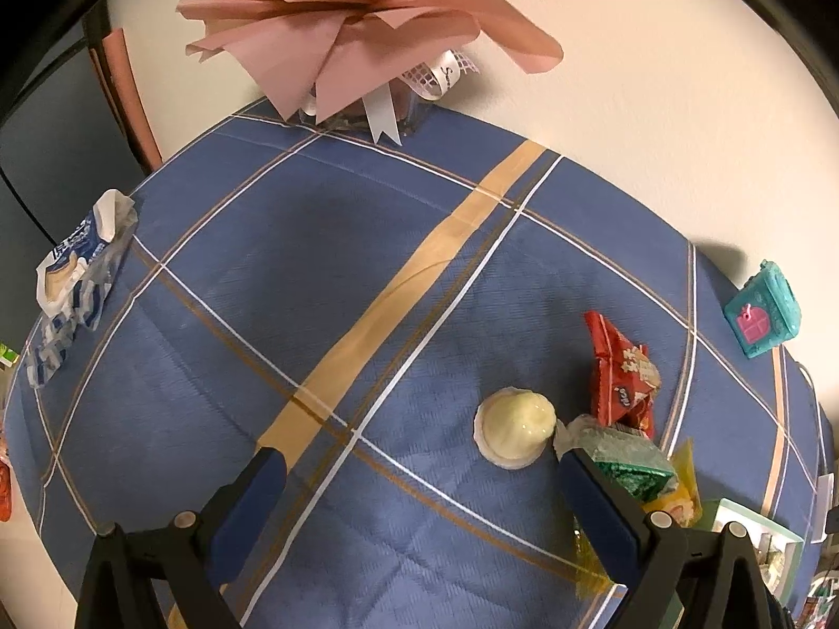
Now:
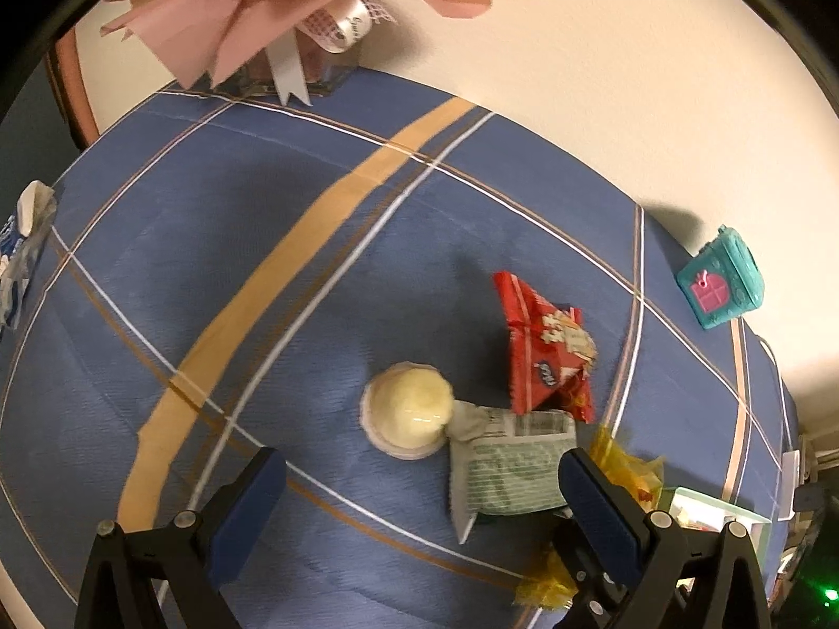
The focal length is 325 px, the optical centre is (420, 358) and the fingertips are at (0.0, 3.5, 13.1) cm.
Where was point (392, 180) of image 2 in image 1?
[486, 226]
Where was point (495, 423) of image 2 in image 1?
[585, 438]
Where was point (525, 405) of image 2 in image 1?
[606, 424]
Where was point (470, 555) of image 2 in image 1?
[554, 552]
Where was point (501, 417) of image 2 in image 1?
[589, 433]
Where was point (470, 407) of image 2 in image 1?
[566, 425]
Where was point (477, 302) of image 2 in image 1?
[565, 336]
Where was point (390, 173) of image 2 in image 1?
[484, 218]
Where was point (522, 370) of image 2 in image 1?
[605, 393]
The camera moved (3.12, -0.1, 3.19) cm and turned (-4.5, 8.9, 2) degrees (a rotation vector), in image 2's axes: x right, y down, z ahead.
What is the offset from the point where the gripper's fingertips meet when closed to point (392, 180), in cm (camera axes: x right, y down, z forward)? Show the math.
Same point in image 1: (486, 226)
Lens distortion: too large to triangulate
Estimated depth ≈ 20.3 cm
Right of the camera ≈ -2.0 cm
Down from the camera ≈ -12.4 cm
Offset = (right, down, depth) - fingertips = (-2.0, -12.4, 20.3) - (0.0, 3.5, 13.1) = (-2.0, -15.9, 7.2) cm
Between the fingers? no
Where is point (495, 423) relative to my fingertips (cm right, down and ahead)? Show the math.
Same point in image 1: (585, 438)
Lens distortion: too large to triangulate
Estimated depth ≈ 13.9 cm
Right of the camera ≈ 3.3 cm
Down from the camera ≈ 2.9 cm
Offset = (right, down, depth) - fingertips = (3.3, 2.9, 13.9) - (0.0, 3.5, 13.1) = (3.3, -0.6, 0.8) cm
Between the fingers? maybe
